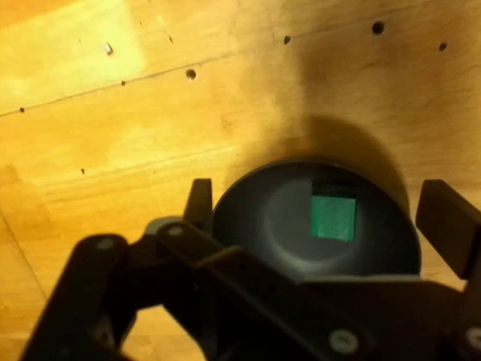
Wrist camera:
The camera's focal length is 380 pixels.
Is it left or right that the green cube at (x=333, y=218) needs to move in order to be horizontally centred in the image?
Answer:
left
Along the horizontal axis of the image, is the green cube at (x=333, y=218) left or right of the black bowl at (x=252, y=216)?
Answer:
right
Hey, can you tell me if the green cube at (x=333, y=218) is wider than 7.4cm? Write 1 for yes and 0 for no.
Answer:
0
